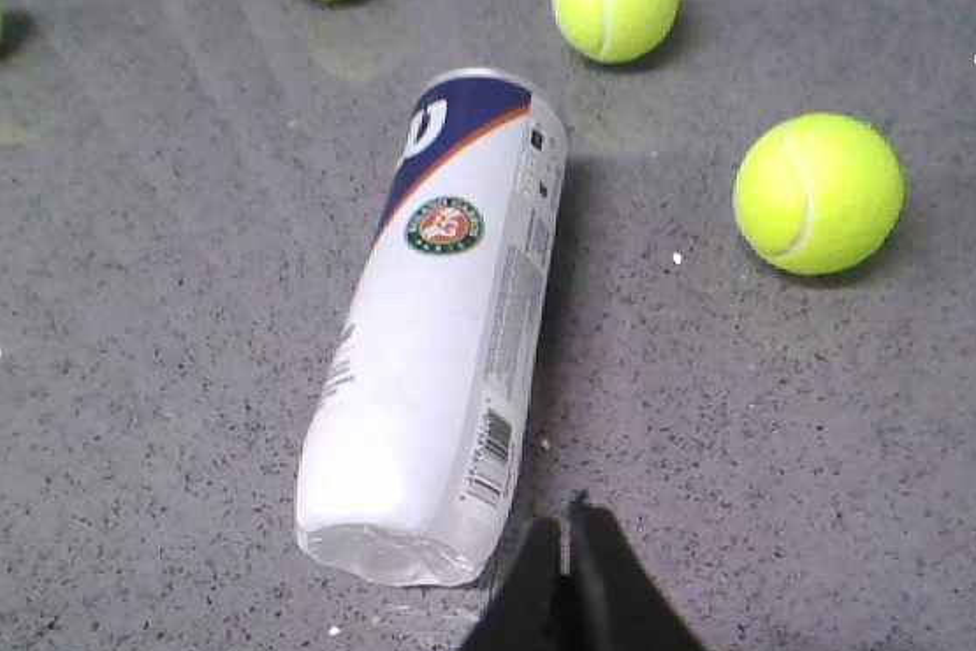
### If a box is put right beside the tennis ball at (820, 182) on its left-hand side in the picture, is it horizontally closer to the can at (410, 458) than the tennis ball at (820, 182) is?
Yes

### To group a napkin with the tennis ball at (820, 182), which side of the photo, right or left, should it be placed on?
Right

